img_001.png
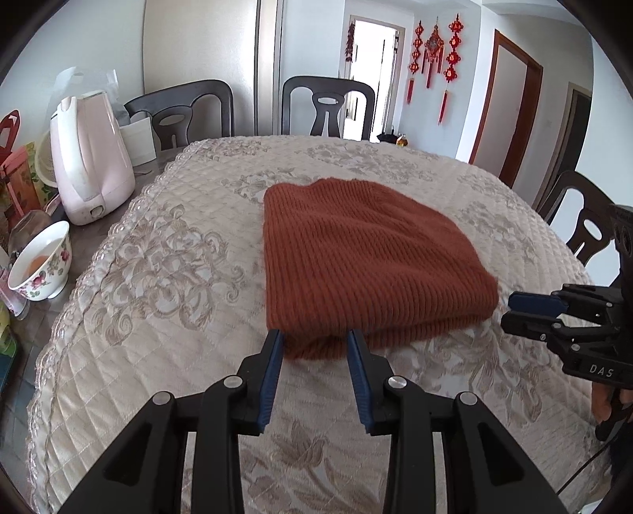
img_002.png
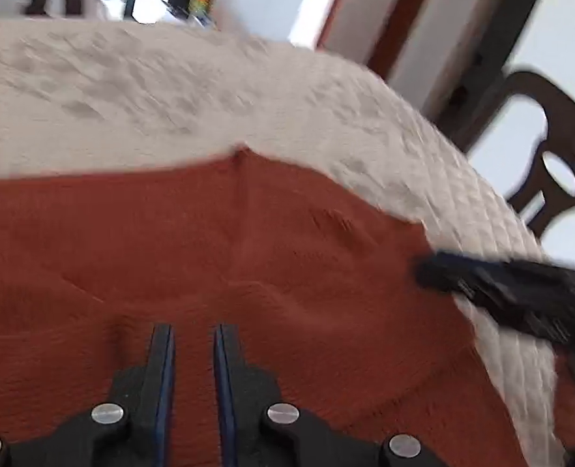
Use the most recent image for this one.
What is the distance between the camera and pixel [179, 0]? 282.1 centimetres
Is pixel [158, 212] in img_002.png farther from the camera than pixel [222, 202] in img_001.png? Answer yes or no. no
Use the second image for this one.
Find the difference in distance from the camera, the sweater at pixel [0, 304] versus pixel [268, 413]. 5.7 centimetres
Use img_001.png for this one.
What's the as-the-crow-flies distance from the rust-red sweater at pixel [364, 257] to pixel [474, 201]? 34.3 centimetres
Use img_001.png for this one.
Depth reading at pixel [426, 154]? 54.0 centimetres
